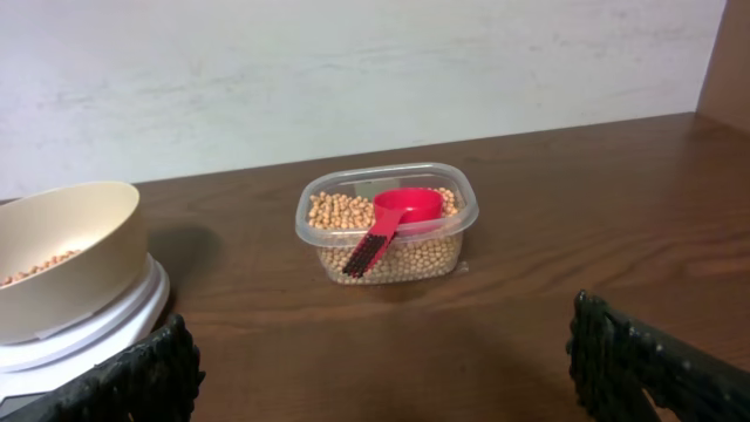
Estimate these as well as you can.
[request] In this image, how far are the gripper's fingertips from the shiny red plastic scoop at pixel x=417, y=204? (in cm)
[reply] 28.0 centimetres
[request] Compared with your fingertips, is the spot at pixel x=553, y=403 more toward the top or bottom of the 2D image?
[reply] bottom
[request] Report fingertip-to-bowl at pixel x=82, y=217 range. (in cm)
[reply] 40.5 centimetres
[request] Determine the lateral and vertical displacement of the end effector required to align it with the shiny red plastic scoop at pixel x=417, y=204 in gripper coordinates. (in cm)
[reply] right by 4.3 centimetres, then down by 7.8 centimetres
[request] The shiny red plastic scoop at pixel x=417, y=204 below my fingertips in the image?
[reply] no
